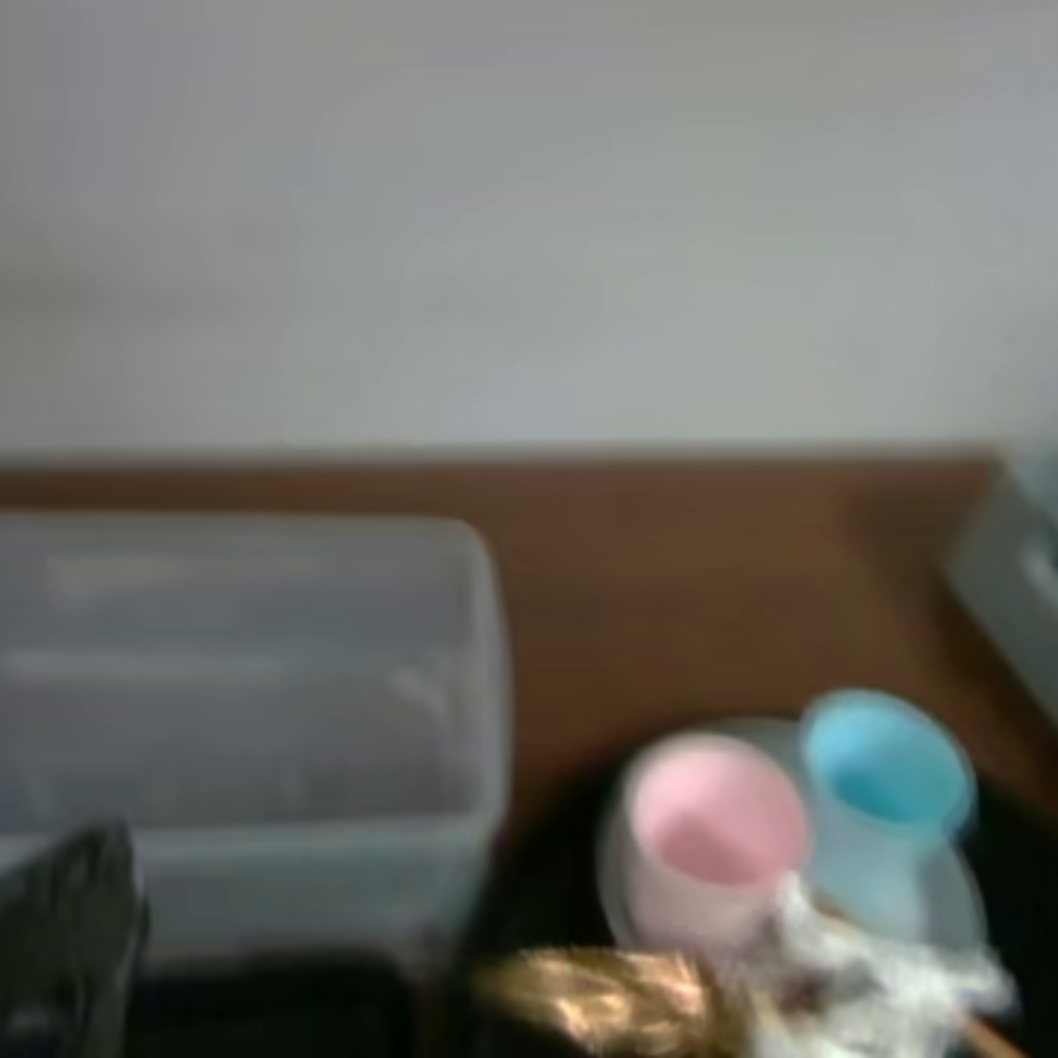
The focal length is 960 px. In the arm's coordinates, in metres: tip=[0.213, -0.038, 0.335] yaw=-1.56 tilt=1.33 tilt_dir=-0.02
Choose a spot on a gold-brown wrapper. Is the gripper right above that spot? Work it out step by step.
Gold-brown wrapper: at (642, 1003)
Where the gripper would land: below the picture
Gap right in the picture: about 0.059 m
Gap up in the picture: about 0.127 m
Picture right, in the arm's axes = (cos(yaw), sin(yaw)) = (cos(-1.56), sin(-1.56)) = (0.011, -1.000)
Picture up, in the arm's axes = (-sin(yaw), cos(yaw)) = (1.000, 0.011)
Move = gap right * picture right + gap up * picture up = 0.059 * (0.011, -1.000) + 0.127 * (1.000, 0.011) = (0.128, -0.058) m
New position = tip + move = (0.213, -0.038) + (0.128, -0.058) = (0.341, -0.096) m
Length of the move = sqrt(0.128^2 + (-0.058)^2) = 0.141 m
Lined up (within 0.02 m)? 0.141 >= 0.02, so no
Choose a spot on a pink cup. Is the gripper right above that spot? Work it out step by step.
Pink cup: at (712, 797)
Where the gripper would land: below the picture
Gap right in the picture: about 0.089 m
Gap up in the picture: about 0.212 m
Picture right, in the arm's axes = (cos(yaw), sin(yaw)) = (cos(-1.56), sin(-1.56)) = (0.011, -1.000)
Picture up, in the arm's axes = (-sin(yaw), cos(yaw)) = (1.000, 0.011)
Move = gap right * picture right + gap up * picture up = 0.089 * (0.011, -1.000) + 0.212 * (1.000, 0.011) = (0.213, -0.087) m
New position = tip + move = (0.213, -0.038) + (0.213, -0.087) = (0.426, -0.125) m
Length of the move = sqrt(0.213^2 + (-0.087)^2) = 0.230 m
Lined up (within 0.02 m)? 0.230 >= 0.02, so no
